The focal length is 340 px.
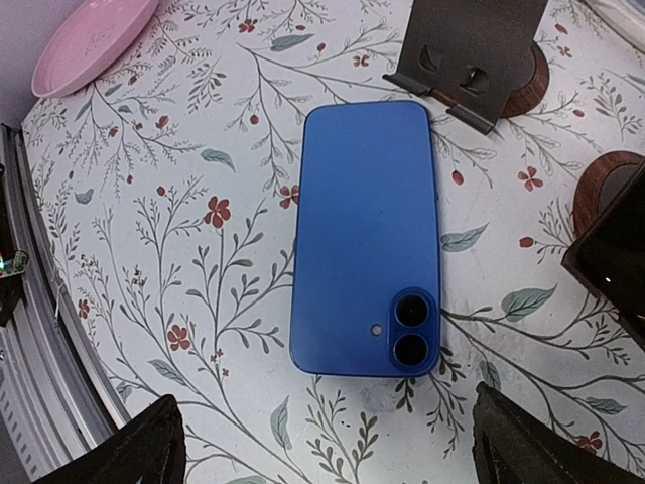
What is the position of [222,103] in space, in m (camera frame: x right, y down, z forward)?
(-0.070, -0.095, 0.219)

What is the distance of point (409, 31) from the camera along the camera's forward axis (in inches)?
6.50

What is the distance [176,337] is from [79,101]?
10.94 inches

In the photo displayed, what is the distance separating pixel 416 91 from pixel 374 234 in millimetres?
86

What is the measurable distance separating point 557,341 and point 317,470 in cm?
13.6

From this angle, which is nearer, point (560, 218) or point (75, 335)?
point (560, 218)

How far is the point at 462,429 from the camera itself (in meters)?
0.14

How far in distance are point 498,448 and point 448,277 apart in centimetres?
9.2

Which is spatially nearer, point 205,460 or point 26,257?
point 205,460

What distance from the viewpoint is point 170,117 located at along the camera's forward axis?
22.8cm

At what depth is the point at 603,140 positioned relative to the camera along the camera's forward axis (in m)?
0.15

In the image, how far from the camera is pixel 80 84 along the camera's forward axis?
0.26m

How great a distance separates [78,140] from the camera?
254mm

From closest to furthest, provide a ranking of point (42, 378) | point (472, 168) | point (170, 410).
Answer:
point (170, 410) → point (472, 168) → point (42, 378)

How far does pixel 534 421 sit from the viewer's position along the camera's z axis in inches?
2.61

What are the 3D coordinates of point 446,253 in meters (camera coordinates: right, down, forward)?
(0.061, 0.007, 0.161)

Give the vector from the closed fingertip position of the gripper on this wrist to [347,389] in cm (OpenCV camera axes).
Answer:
(1.0, 2.0, 6.1)

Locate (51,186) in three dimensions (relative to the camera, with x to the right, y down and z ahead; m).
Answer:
(-0.254, -0.050, 0.248)

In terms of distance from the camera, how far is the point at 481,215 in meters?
0.16

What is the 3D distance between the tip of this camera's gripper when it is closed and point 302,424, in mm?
73

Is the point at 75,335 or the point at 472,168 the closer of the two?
the point at 472,168

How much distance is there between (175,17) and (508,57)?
0.30 meters

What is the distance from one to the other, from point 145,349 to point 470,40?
252mm

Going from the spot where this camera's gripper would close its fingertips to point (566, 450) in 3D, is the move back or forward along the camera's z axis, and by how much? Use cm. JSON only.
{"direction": "back", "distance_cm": 4.1}

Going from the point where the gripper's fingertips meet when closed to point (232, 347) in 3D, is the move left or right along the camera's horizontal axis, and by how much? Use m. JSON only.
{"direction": "left", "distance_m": 0.050}

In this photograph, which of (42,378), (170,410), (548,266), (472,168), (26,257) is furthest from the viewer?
(26,257)

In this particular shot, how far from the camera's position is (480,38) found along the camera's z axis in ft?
0.46
